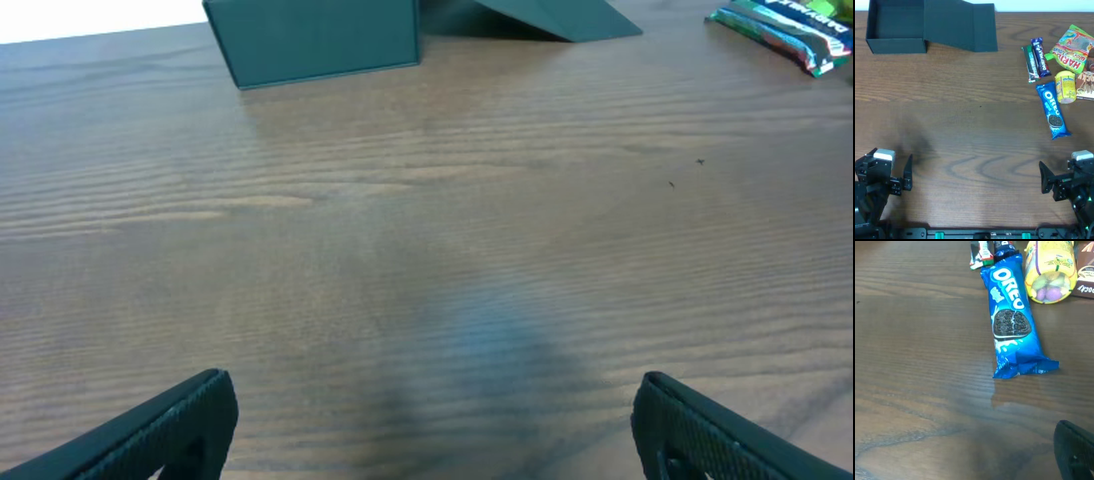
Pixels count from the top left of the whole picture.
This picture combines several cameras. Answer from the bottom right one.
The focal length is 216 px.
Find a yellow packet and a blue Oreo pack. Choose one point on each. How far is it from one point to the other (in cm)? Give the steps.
Yellow packet: at (1051, 271), depth ≈ 23.3 cm
Blue Oreo pack: at (1013, 316), depth ≈ 21.3 cm
Difference in the image plane ≈ 7.3 cm
Depth difference = 23.3 − 21.3 = 2.0 cm
Distance = √(difference in the image plane² + depth difference²) = √(7.3² + 2.0²) = 7.6 cm
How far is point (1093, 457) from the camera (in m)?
0.07
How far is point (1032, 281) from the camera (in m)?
0.25
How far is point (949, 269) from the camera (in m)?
0.34
